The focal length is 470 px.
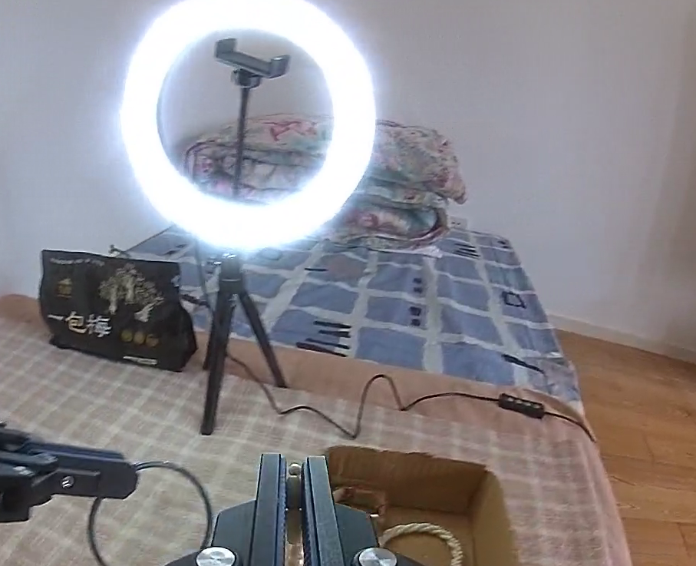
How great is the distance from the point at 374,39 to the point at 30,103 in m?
1.17

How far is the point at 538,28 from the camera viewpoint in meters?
1.38

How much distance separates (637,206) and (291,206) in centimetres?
157.0

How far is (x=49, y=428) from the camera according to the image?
0.44 m

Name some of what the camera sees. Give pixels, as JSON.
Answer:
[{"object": "thin dark bangle", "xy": [146, 525]}]

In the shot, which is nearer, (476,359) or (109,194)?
(476,359)

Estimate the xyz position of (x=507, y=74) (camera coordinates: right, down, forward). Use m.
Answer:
(0.563, -0.726, 1.458)

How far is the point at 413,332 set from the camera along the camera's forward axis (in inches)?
32.78

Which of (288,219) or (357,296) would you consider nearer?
(288,219)

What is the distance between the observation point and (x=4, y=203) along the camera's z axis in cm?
66.4

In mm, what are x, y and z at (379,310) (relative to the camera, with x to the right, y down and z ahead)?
(61, 53, 910)

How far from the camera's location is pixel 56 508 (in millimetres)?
346

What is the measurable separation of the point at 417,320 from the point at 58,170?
765 millimetres

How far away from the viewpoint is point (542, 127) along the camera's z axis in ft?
4.92

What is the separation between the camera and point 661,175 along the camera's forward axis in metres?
1.44

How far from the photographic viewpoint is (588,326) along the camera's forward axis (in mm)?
1697

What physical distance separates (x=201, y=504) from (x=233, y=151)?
0.99m

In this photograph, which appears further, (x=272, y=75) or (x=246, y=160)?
(x=246, y=160)
